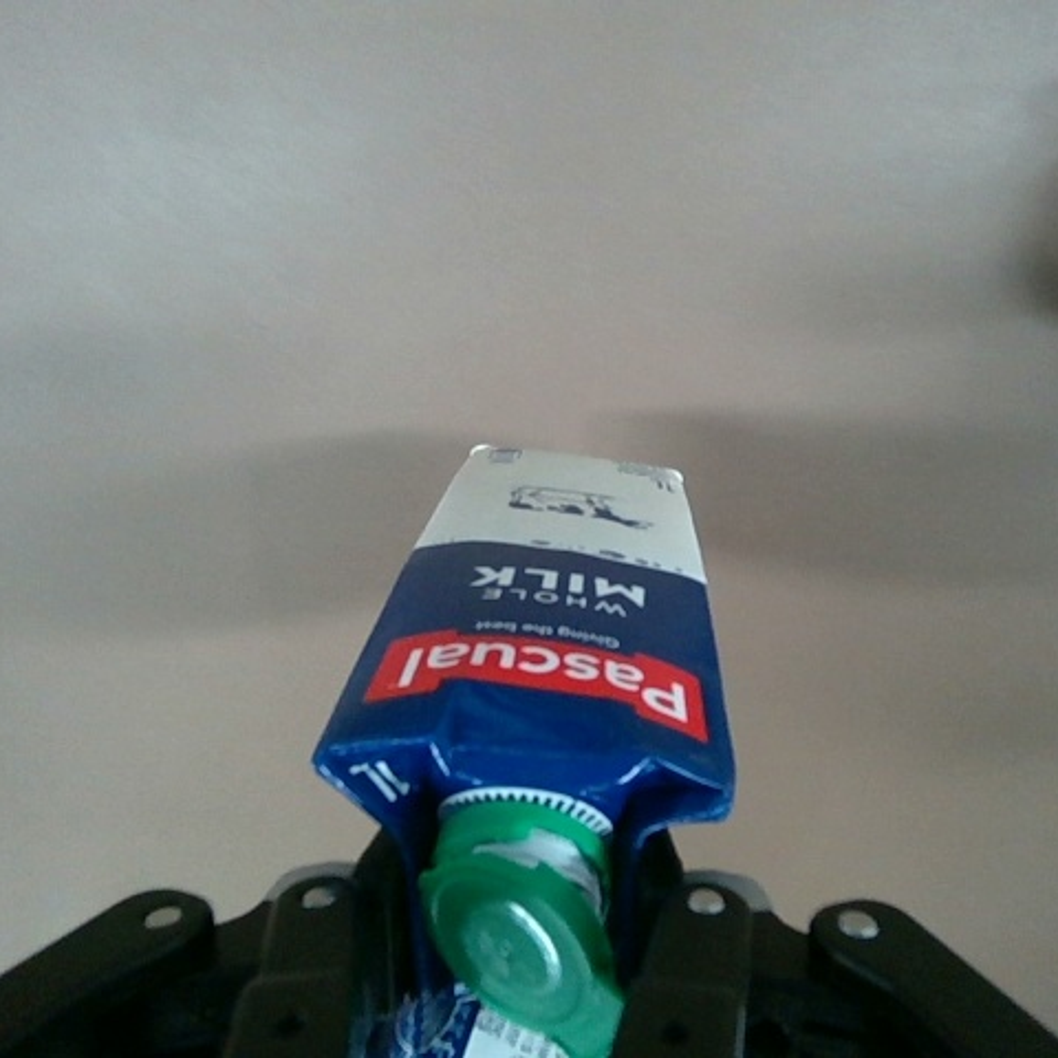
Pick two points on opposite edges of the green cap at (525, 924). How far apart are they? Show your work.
True size ≈ 2.6 cm
Edge pixels: (430, 934), (604, 917)
Size in the image = √((604 - 430)² + (934 - 917)²) = 175 px
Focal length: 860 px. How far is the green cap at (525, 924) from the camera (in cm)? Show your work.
Distance = focal length × true size / size in the image = 860 × 2.6 / 175 = 12.8 cm
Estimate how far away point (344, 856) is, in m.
0.54
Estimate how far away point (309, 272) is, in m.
0.41
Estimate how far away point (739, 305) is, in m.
0.41
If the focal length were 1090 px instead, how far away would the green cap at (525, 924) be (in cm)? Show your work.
Distance = focal length × true size / size in the image = 1090 × 2.6 / 175 = 16.2 cm
